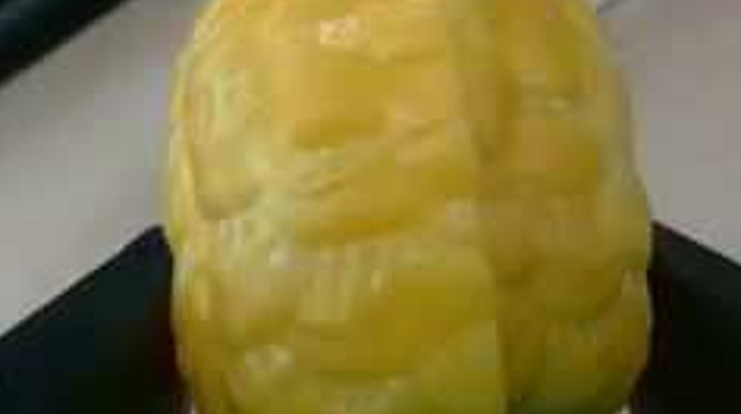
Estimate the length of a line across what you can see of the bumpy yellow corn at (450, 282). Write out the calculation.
Physical span ≈ 4.2 cm
Endpoints: (174, 282), (648, 282)
Apparent span = 648 − 174 = 474 px
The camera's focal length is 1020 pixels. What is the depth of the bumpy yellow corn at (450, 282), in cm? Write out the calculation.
Depth = focal length × physical span ÷ apparent span = 1020 × 4.2 ÷ 474 = 9.0 cm
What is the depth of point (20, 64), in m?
0.316
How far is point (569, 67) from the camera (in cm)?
9.4
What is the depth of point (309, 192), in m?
0.086
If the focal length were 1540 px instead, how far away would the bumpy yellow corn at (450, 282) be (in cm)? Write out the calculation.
Depth = focal length × physical span ÷ apparent span = 1540 × 4.2 ÷ 474 = 13.6 cm
